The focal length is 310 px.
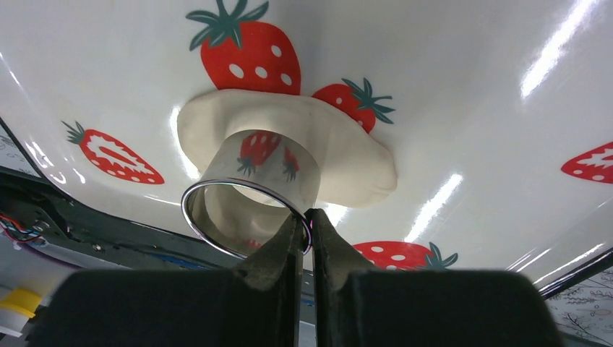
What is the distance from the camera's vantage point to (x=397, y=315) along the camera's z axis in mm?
31

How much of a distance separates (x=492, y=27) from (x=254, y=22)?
0.289 ft

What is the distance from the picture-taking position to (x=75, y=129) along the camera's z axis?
20.4 cm

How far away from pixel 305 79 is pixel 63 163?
0.209 meters

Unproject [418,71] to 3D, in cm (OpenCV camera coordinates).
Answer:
(4.3, -4.2, 12.4)

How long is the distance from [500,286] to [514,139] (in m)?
0.127

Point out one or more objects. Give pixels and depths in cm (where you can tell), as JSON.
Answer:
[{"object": "dough", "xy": [354, 163], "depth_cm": 16.0}, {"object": "ring cutter", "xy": [249, 191]}]

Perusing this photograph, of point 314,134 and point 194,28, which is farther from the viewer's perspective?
point 314,134

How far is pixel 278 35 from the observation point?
0.416 feet

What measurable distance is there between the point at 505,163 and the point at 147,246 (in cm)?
32.0

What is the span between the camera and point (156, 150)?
0.199 m

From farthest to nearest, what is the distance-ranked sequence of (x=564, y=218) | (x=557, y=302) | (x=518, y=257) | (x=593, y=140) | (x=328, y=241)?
(x=557, y=302), (x=518, y=257), (x=564, y=218), (x=593, y=140), (x=328, y=241)

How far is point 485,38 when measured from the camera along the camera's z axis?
110mm

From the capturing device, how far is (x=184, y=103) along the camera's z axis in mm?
165

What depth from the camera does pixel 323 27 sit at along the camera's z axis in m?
0.120

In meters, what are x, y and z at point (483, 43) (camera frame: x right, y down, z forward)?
(0.062, -0.048, 0.111)

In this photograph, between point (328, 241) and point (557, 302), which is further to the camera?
point (557, 302)

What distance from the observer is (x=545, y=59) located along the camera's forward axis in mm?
110
